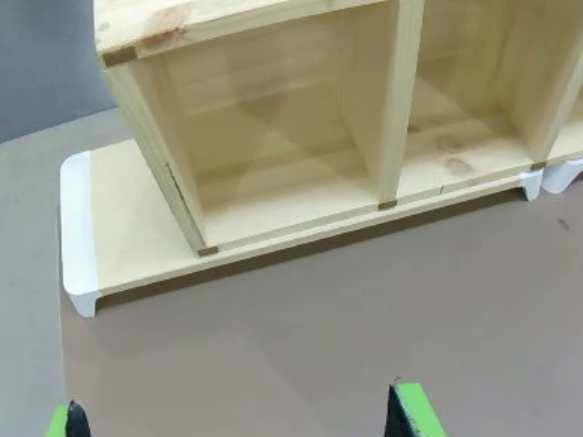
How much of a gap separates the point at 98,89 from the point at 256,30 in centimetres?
156.8

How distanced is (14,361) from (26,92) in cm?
111.4

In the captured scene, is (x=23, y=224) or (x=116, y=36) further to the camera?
(x=23, y=224)

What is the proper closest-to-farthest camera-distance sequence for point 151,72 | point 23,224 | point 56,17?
1. point 151,72
2. point 23,224
3. point 56,17

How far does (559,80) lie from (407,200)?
19.9 cm

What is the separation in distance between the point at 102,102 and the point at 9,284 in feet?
2.44

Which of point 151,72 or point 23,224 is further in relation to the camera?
point 23,224

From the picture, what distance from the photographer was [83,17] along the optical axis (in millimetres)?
2176

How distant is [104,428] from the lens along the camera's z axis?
51.6 centimetres

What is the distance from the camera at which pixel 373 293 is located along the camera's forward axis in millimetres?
572

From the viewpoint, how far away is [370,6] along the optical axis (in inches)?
15.94

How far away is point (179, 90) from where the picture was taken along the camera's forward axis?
0.59 m

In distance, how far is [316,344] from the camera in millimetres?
549

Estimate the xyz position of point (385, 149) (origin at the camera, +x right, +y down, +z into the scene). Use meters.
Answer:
(0.083, -0.061, 0.477)

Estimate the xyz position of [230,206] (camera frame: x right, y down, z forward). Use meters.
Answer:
(-0.063, -0.013, 0.560)

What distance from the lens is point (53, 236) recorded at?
5.273 ft

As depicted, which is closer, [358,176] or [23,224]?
[358,176]

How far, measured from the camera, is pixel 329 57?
601mm

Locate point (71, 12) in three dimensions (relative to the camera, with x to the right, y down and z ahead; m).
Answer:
(-0.982, -0.943, 2.210)

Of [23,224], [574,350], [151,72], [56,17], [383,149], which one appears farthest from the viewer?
[56,17]

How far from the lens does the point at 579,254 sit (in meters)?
0.58

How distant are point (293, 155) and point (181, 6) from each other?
28.6 centimetres

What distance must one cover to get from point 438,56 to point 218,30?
40.0 centimetres
